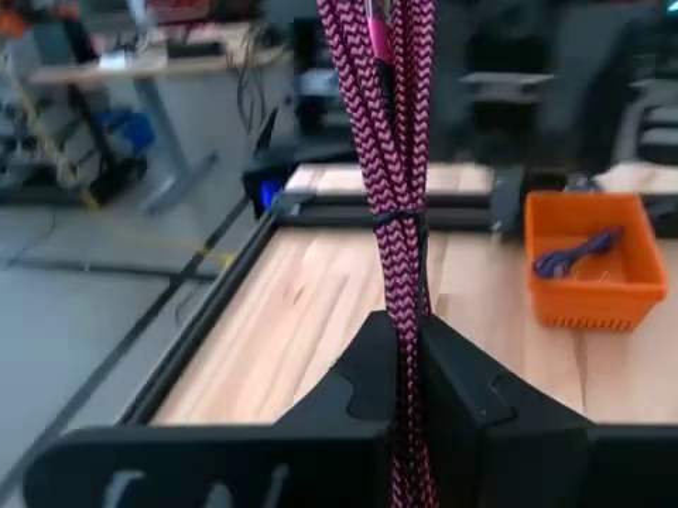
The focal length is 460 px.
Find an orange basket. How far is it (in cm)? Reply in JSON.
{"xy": [610, 289], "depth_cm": 39.4}
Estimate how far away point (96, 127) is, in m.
2.87
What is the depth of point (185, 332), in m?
0.51
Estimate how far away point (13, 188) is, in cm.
303.7
